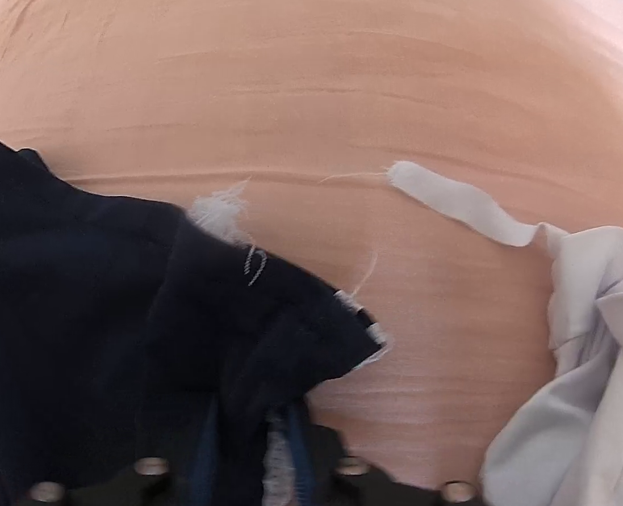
How far is the spot at pixel (95, 70) from me, looking through this camera? Answer: 23.7 cm
Estimate depth: the spot at pixel (406, 316). Answer: 17.5 cm
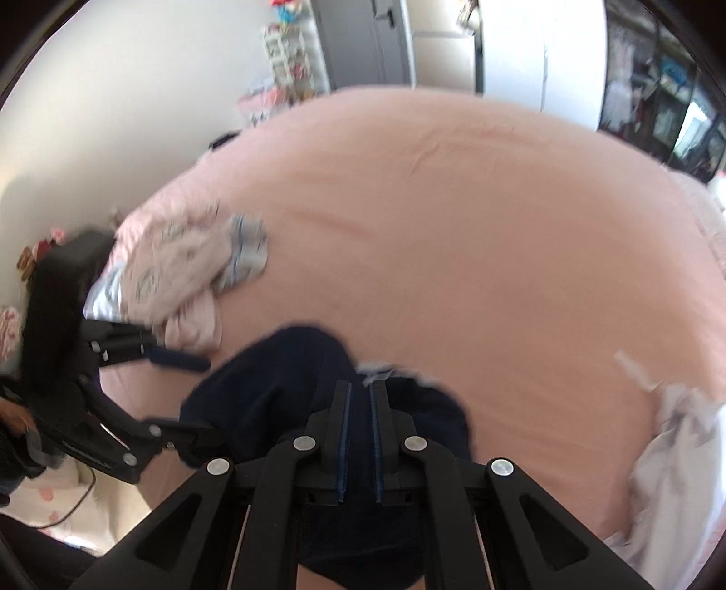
How far is the spot at pixel (392, 189) from me, looking through this camera? Answer: 39.0 cm
Estimate depth: the spot at pixel (418, 279). Answer: 28.1 cm
